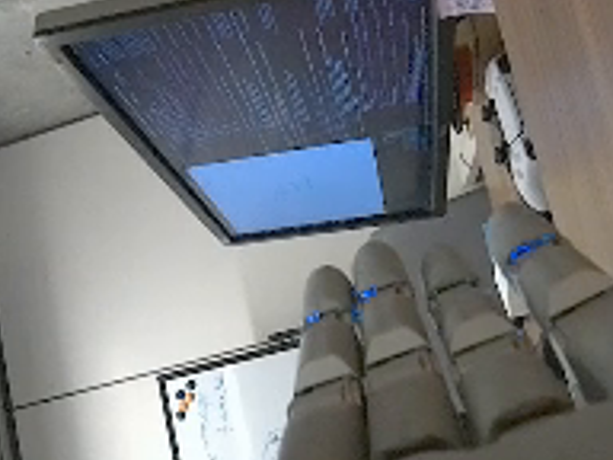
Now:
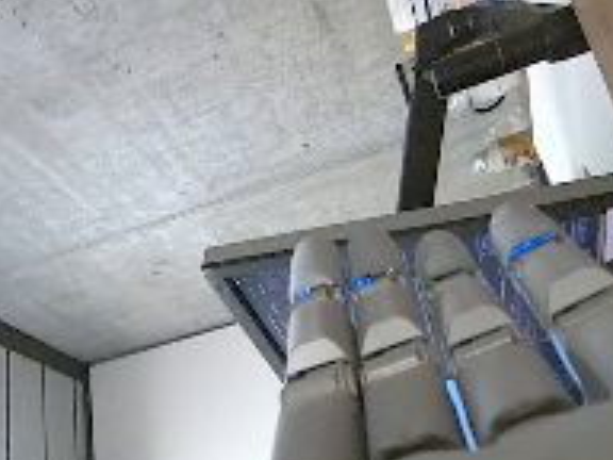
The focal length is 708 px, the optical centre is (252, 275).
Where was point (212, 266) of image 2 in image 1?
[48, 33]
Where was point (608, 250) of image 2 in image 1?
[444, 9]
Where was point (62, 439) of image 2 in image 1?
out of view
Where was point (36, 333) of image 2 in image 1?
out of view
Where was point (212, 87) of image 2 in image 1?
out of view
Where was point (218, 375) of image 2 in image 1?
[107, 160]
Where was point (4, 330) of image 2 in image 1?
out of view
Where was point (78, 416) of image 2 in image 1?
out of view
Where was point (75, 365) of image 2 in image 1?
out of view
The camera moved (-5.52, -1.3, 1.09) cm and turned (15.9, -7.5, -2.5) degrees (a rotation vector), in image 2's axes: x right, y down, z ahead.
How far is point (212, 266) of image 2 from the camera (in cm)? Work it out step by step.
In image 1: (48, 33)
Lens distortion: small, but non-square pixels can throw off triangulation
Estimated depth ≈ 66.7 cm
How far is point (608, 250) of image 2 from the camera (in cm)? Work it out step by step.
In image 1: (444, 9)
Lens distortion: small, but non-square pixels can throw off triangulation
Estimated depth ≈ 60.4 cm
